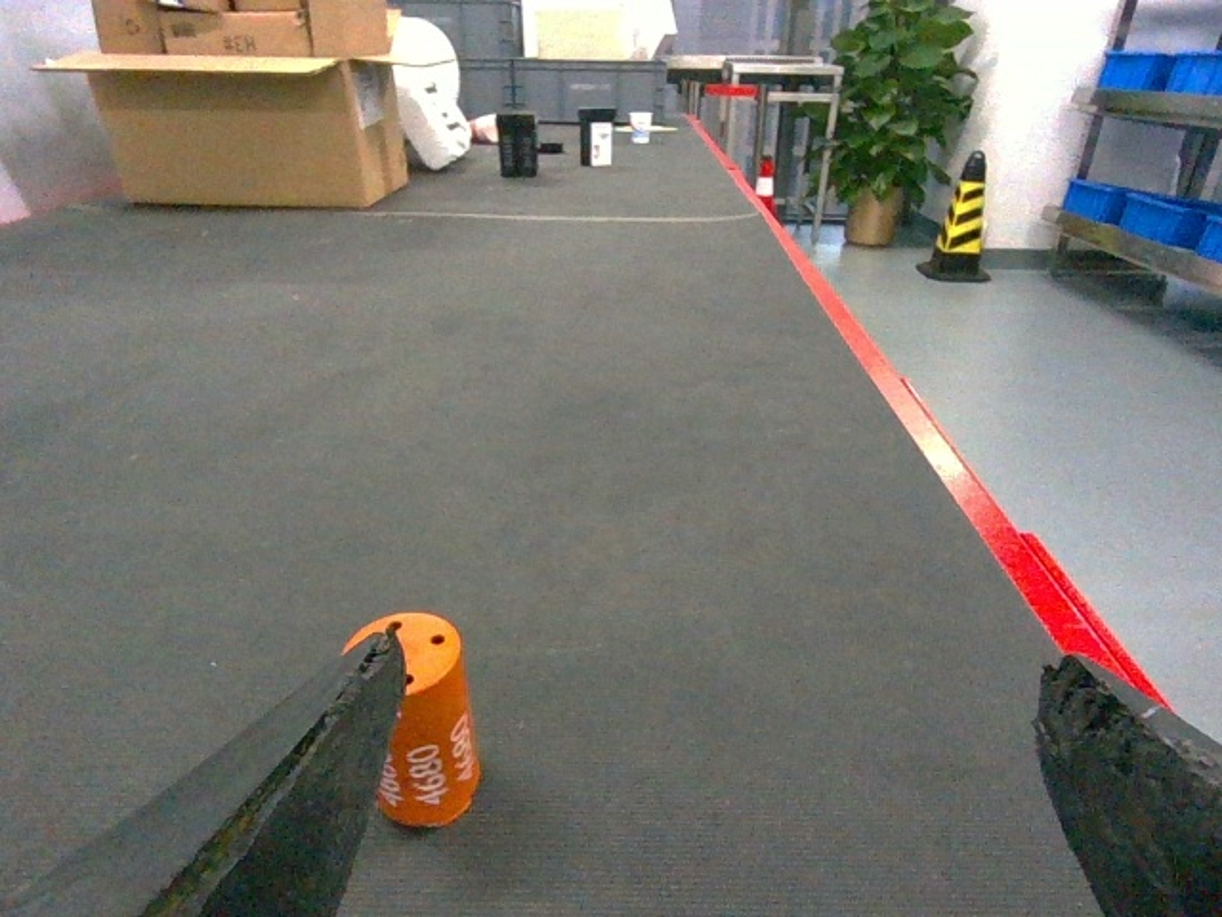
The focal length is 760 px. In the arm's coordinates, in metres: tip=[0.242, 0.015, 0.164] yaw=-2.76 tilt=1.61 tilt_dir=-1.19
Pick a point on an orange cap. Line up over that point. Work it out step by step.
Orange cap: at (424, 725)
Spot straight below the gripper: below the picture
Error right in the picture ≈ -0.085 m
Error up in the picture ≈ 0.126 m
Picture right, in the arm's axes = (cos(yaw), sin(yaw)) = (cos(-2.76), sin(-2.76)) = (-0.928, -0.372)
Picture up, in the arm's axes = (-sin(yaw), cos(yaw)) = (0.372, -0.928)
Move = error right × picture right + error up × picture up = -0.085 × (-0.928, -0.372) + 0.126 × (0.372, -0.928) = (0.126, -0.085) m
Goal = tip + move = (0.242, 0.015) + (0.126, -0.085) = (0.368, -0.070) m
Length of the move = √(0.126² + (-0.085)²) = 0.152 m
Lined up already (within 0.02 m)? 0.152 ≥ 0.02, so no
